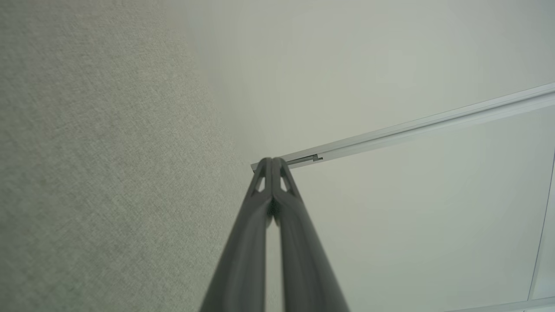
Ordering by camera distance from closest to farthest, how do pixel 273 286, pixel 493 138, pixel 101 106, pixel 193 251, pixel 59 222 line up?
pixel 59 222 < pixel 101 106 < pixel 193 251 < pixel 273 286 < pixel 493 138

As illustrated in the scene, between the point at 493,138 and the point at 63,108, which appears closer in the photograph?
the point at 63,108

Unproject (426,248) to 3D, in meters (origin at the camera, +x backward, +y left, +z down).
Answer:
(-0.797, -0.573, 0.382)

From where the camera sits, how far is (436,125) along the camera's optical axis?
2.203ft

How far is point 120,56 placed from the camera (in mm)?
203

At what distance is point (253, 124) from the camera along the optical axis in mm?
740

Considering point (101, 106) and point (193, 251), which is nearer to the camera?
point (101, 106)

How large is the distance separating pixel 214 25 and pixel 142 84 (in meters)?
0.505

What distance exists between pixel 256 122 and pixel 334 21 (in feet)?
1.258

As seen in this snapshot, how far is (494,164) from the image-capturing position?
0.627m

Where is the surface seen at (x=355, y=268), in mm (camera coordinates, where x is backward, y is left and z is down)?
(-942, -352, 536)

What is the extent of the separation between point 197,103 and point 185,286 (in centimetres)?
23.6

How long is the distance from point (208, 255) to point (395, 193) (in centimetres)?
75.8

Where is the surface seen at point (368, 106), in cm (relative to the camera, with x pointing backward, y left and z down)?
(-67.4, -29.1, -13.6)

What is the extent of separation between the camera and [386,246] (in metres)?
0.868

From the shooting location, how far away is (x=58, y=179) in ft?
0.425

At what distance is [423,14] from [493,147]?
0.444 metres

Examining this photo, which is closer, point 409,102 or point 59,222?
point 59,222

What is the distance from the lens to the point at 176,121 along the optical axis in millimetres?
256

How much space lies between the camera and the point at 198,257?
225mm

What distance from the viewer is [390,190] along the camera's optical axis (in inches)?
30.95

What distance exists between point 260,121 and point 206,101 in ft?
1.280

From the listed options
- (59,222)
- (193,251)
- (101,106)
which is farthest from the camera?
(193,251)
